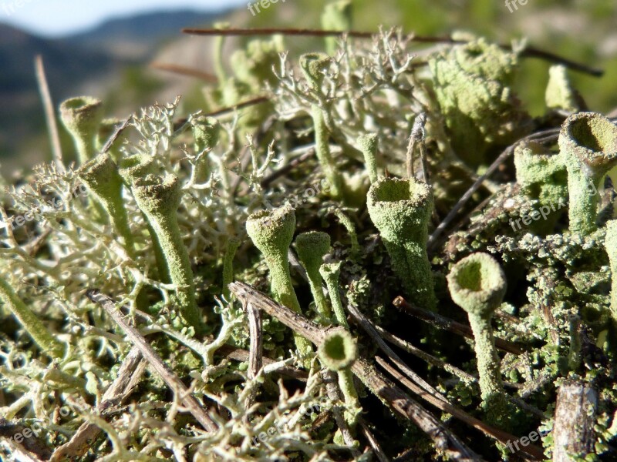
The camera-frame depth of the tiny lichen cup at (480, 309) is 0.053 meters.
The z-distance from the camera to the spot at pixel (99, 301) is 0.067 meters.
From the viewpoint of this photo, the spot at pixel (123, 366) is 0.064 meters away.
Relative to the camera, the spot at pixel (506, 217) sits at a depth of 0.068 meters.
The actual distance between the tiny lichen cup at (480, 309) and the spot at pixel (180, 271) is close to 0.026 meters.
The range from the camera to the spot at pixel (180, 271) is 0.066 meters.
